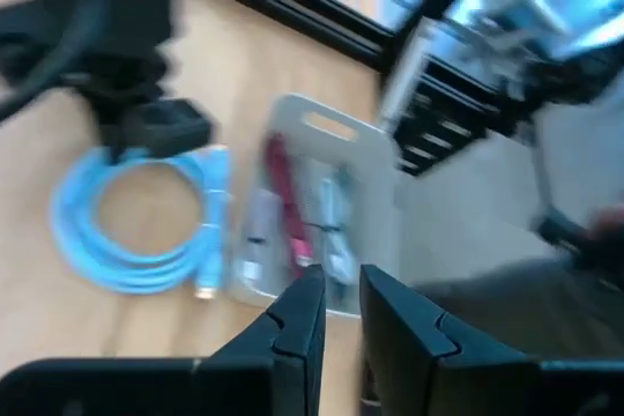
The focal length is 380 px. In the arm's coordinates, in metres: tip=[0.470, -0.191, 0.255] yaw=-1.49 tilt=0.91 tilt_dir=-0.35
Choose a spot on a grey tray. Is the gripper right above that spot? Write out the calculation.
Grey tray: at (378, 220)
Where the gripper would land: (176, 352)
Offset right in the image: about 0.160 m
Offset up in the image: about 0.123 m
Image right, in the arm's axes = (cos(yaw), sin(yaw)) = (cos(-1.49), sin(-1.49)) = (0.081, -0.997)
Image up, in the arm's axes = (-sin(yaw), cos(yaw)) = (0.997, 0.081)
Move = offset right * image right + offset up * image up = 0.160 * (0.081, -0.997) + 0.123 * (0.997, 0.081) = (0.136, -0.150) m
Target = tip + move = (0.470, -0.191) + (0.136, -0.150) = (0.606, -0.341) m
Length of the move = sqrt(0.136^2 + (-0.150)^2) = 0.202 m
Lined up (within 0.02 m)? 0.202 >= 0.02, so no
